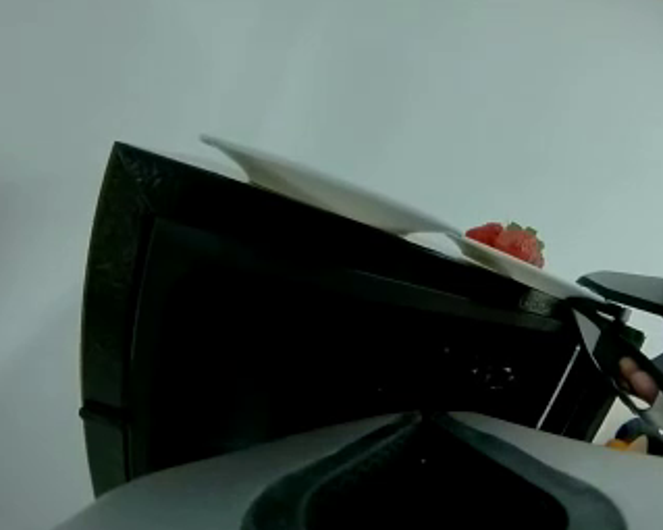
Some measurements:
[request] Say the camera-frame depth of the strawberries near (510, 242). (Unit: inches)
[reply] approx. 8.3 inches
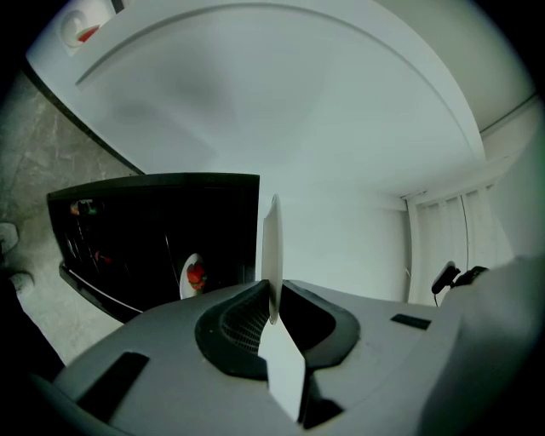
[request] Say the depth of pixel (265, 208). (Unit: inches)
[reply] approx. 38.3 inches
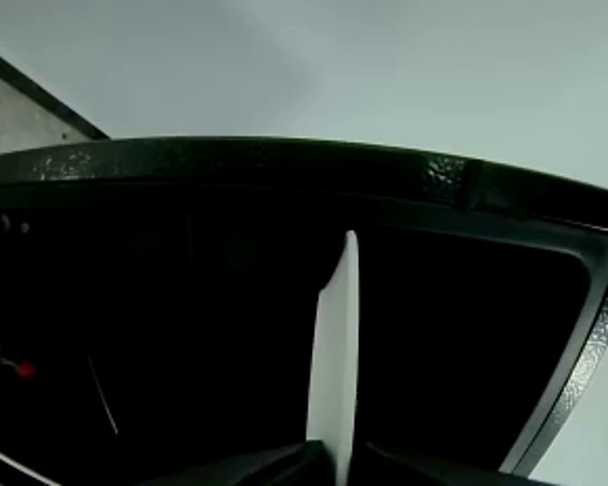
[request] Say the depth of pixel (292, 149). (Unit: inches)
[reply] approx. 5.4 inches
